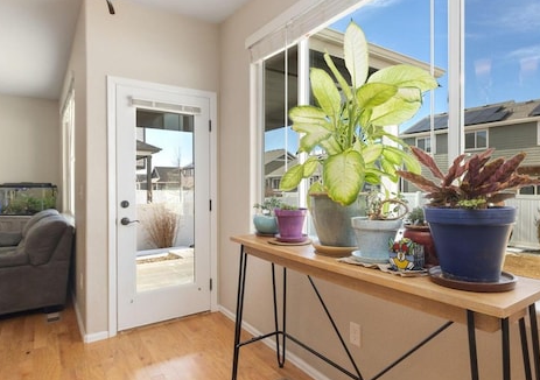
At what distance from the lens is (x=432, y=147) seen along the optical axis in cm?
148

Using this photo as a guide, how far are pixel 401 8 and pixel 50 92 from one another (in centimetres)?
571

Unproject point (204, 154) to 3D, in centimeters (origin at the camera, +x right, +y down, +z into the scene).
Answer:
(-58, -32, 312)

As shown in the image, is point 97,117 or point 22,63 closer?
point 97,117

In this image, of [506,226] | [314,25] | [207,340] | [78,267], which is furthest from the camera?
[78,267]

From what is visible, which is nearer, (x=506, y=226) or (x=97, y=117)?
(x=506, y=226)

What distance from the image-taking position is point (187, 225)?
10.0ft

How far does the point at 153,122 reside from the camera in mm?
2921

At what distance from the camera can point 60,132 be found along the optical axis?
5.92 m

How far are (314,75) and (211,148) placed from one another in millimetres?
1811

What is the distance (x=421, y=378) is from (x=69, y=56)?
15.0 feet

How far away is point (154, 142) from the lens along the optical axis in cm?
294

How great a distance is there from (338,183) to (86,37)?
244 cm

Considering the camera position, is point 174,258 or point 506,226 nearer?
point 506,226

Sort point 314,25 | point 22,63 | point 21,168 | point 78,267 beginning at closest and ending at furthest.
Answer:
point 314,25, point 78,267, point 22,63, point 21,168

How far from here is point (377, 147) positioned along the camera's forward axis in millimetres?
1328

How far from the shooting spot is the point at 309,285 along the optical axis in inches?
81.3

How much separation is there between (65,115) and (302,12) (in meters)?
4.18

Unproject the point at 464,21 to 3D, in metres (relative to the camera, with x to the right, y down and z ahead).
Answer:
(0.82, -0.70, 1.38)

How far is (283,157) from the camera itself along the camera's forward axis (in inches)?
97.8

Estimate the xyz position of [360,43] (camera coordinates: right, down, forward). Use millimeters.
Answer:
(365, -579, 1337)

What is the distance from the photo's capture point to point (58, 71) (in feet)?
15.2

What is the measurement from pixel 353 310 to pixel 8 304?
3.00 m
